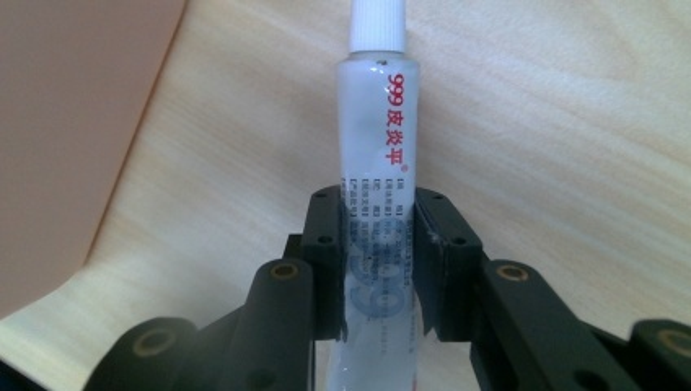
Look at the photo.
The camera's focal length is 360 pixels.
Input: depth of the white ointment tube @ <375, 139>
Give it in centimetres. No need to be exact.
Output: Estimated at 8 centimeters.
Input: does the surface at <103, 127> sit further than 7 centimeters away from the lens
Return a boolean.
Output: true
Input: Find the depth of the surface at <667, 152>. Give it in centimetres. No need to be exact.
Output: I'd say 10 centimeters.
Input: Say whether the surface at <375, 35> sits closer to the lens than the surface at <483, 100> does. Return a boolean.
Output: true
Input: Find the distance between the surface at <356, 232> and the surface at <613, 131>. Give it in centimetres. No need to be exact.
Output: Estimated: 8 centimeters.
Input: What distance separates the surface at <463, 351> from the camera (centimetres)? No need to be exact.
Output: About 13 centimeters from the camera.
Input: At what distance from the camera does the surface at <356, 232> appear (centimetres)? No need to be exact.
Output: 9 centimeters from the camera.
